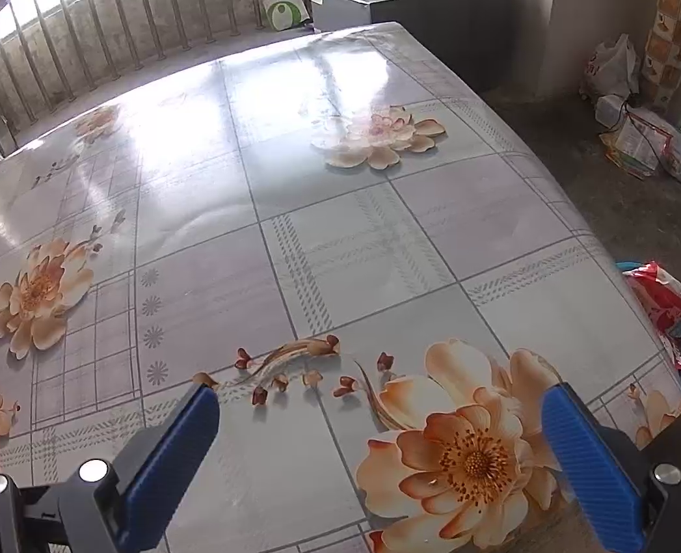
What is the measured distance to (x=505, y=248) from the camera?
0.768 feet

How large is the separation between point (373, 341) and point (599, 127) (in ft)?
4.408

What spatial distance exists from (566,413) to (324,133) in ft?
0.957

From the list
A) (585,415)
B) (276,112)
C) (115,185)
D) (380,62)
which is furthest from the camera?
(380,62)

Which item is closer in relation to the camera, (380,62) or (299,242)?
(299,242)

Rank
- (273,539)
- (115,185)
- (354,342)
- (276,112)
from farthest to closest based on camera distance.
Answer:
(276,112) > (115,185) > (354,342) > (273,539)

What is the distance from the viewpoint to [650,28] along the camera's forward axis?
95.0cm

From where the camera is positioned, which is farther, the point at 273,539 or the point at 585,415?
the point at 273,539

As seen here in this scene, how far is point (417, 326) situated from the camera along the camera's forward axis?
0.208 m

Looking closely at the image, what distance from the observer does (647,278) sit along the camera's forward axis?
46.6cm

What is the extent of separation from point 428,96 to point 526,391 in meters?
0.291

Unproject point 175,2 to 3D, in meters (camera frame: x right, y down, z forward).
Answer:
(-0.902, -1.427, 1.615)

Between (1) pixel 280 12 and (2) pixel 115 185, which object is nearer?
(2) pixel 115 185

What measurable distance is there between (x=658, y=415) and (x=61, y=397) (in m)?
0.350

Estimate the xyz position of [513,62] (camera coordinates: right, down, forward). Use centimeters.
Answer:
(60.7, -77.9, 119.5)

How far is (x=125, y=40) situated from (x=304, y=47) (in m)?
1.904

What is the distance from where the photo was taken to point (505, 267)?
0.740 feet

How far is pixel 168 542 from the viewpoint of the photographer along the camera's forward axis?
14.5cm

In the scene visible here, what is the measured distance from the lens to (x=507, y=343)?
19.5cm

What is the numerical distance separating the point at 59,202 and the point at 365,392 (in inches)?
13.61

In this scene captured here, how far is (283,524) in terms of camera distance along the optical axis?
15.1 cm

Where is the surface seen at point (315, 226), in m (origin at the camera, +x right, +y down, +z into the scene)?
(-0.016, -0.032, 0.259)

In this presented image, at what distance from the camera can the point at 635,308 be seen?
0.656ft
